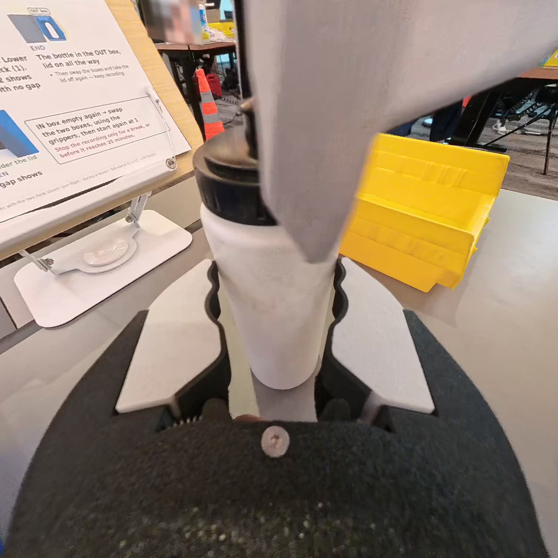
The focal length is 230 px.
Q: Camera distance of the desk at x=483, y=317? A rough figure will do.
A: 270mm
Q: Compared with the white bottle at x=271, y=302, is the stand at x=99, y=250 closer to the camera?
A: no
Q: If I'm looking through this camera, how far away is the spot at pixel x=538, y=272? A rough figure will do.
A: 310mm
